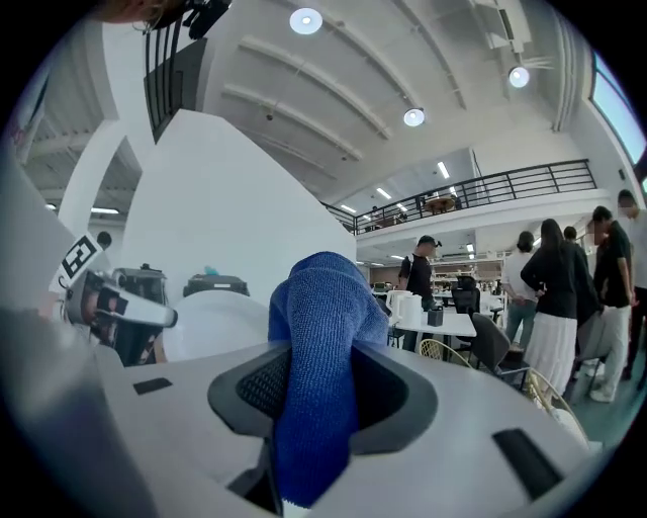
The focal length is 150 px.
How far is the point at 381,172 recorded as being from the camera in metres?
5.116

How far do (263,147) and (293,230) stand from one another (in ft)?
16.481

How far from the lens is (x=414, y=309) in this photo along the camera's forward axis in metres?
0.998

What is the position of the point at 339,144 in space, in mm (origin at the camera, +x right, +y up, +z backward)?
(573, 4481, -4829)

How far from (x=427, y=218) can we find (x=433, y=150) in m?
2.447

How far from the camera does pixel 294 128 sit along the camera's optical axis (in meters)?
4.298

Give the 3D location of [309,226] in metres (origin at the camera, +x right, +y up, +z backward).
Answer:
(-0.249, 0.679, -2.667)

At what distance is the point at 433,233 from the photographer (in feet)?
11.676

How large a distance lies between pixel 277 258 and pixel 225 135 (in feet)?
7.310

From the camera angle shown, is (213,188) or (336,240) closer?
(213,188)

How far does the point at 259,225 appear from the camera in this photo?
208.3cm

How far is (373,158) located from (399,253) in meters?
4.184

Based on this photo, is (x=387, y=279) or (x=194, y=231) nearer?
(x=194, y=231)

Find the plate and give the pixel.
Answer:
(217, 322)

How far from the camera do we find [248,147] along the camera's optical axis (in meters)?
2.004

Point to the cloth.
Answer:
(321, 375)

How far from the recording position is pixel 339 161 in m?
5.787

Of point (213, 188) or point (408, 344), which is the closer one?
point (408, 344)

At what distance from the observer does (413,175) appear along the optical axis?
518.8 centimetres
